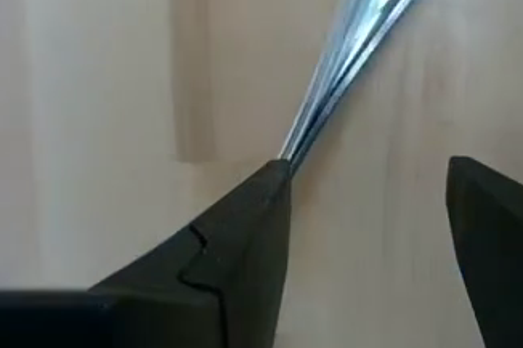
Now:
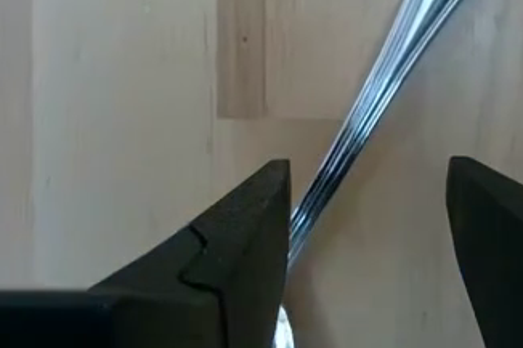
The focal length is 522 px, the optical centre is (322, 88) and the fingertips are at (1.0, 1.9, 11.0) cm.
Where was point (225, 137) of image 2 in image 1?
[184, 177]
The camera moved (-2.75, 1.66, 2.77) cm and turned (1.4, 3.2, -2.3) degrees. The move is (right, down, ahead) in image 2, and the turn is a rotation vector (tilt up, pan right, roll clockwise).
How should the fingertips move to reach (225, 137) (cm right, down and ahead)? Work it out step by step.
In image 1: (184, 177)
Lens distortion: small
Corrected for the turn = (184, 177) rotated by (-1.4, -3.2, 2.3) degrees = (148, 185)
Shift in x = 148 - 225 = -77 px
Pixels from centre = 148 - 322 = -174 px
Depth = (focal length * move right - pixels from centre * move ahead) / shift = (522 * (-2.75) - (-174) * 2.77) / (-77) = (-1435.5 - (-481.98)) / (-77) = -953.52 / (-77) = 12.4 cm
Right of the camera = (x - centre x) * depth / focal length = (225 - 322) * 12.4 / 522 = -2.3 cm
Down from the camera = (y - centre y) * depth / focal length = (137 - 88) * 12.4 / 522 = 1.2 cm
From the fingertips = (right, down, depth) - fingertips = (-2.3, 1.2, 12.4) - (1.0, 1.9, 11.0) = (-3.3, -0.7, 1.4) cm
Would the fingertips close on that exact spot? no
